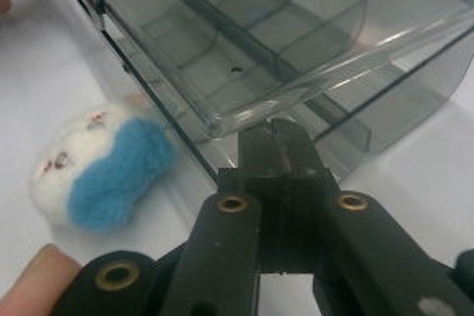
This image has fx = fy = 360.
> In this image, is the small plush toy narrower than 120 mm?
yes
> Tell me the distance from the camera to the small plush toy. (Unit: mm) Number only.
147
